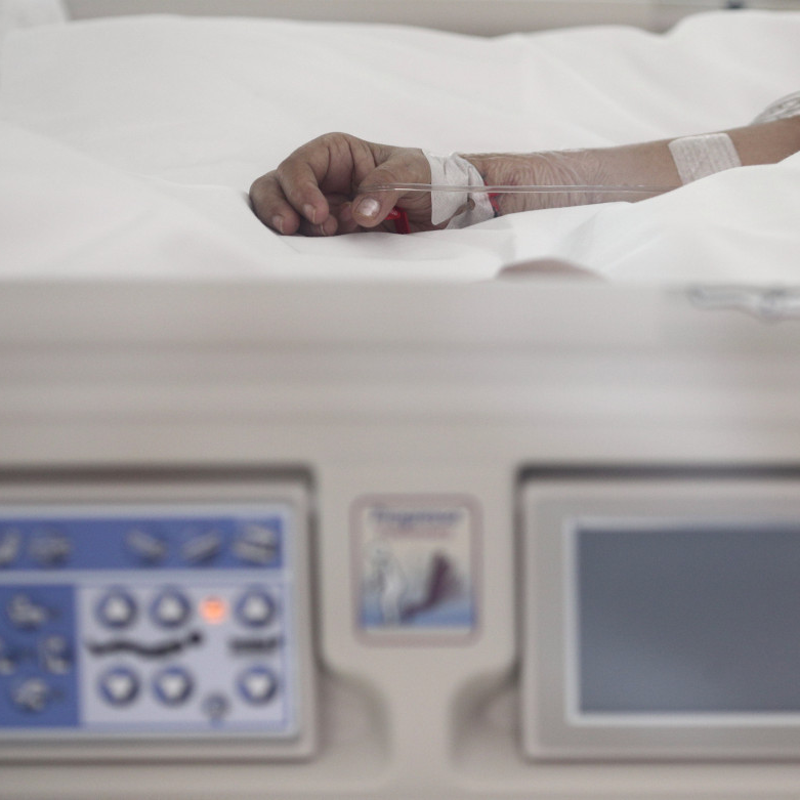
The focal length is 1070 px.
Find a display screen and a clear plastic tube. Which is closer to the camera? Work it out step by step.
Display screen: at (738, 619), depth ≈ 43.3 cm
Clear plastic tube: at (519, 187), depth ≈ 79.0 cm
Compare the depths: 43.3 < 79.0
Closer: display screen
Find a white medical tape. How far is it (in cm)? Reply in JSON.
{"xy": [457, 200], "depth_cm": 77.5}
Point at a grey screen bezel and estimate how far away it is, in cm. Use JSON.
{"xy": [743, 506], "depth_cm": 43.2}
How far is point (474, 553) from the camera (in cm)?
43.8
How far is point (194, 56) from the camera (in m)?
0.913
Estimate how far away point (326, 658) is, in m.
0.443
